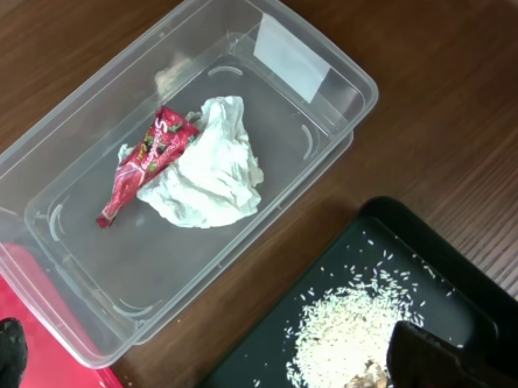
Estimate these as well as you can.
- Along the approach direction, how far must the gripper still advance to reach the black tray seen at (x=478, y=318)? (in inches) Just the number.
= 8.3
- Along the approach direction, how far must the gripper still advance to reach the red wrapper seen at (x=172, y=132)? (in inches) Just the number.
= 11.8
- How far do I shift left or right to line up with the black tray? (in inches) Just the number. Use signs: + is right.
= 10.3
- Quick one: is the red wrapper leftward of the tool tip? Reply YES or NO.
= YES
